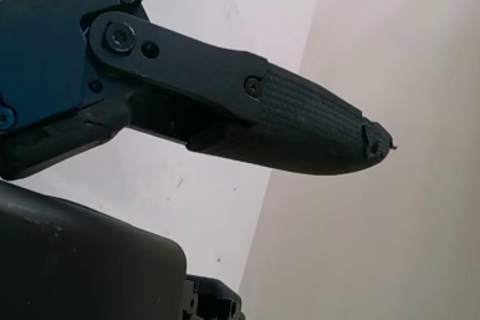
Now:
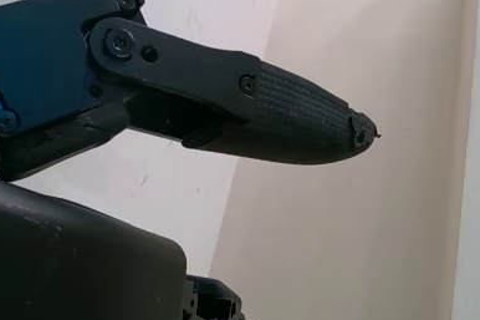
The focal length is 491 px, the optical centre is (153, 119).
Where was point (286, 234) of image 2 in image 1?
[325, 237]
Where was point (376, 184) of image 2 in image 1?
[423, 187]
